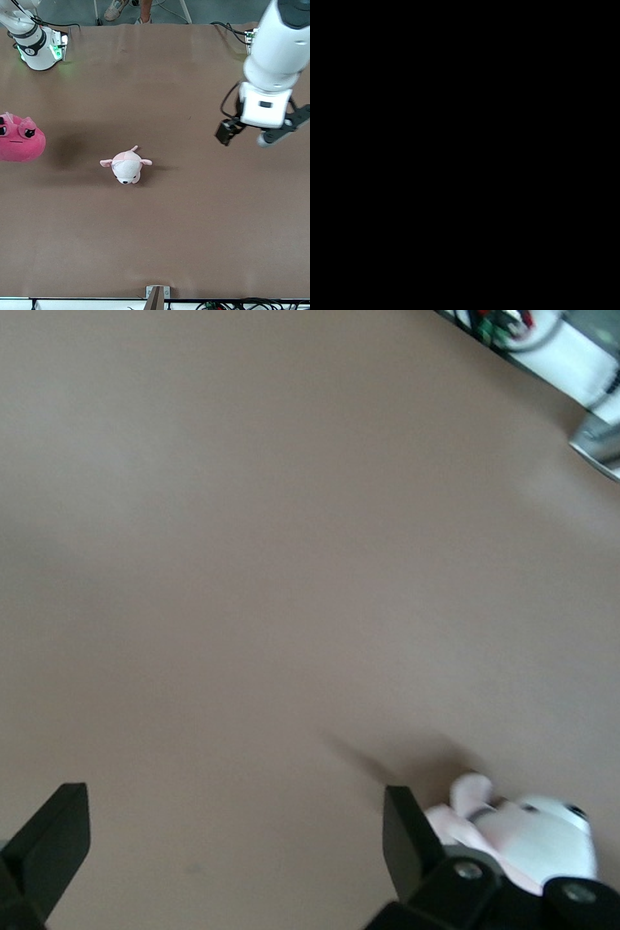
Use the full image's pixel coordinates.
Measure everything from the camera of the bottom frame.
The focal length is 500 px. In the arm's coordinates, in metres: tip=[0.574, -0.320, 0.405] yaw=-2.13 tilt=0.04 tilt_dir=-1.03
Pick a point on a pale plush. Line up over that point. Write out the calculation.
Pale plush: pixel (522, 835)
Going straight down, the gripper lands at: (253, 662)
Error right in the picture: about 0.235 m
Error up in the picture: about -0.141 m
Picture right, in the arm's axes = (cos(yaw), sin(yaw)) = (cos(-2.13), sin(-2.13)) = (-0.531, -0.848)
Picture up, in the arm's axes = (-sin(yaw), cos(yaw)) = (0.848, -0.531)
Move = error right * picture right + error up * picture up = 0.235 * (-0.531, -0.848) + (-0.141) * (0.848, -0.531) = (-0.244, -0.124) m
New position = tip + move = (0.574, -0.320) + (-0.244, -0.124) = (0.330, -0.444) m
Distance to move = sqrt((-0.244)^2 + (-0.124)^2) = 0.274 m
Lined up already (within 0.02 m)? 0.274 >= 0.02, so no
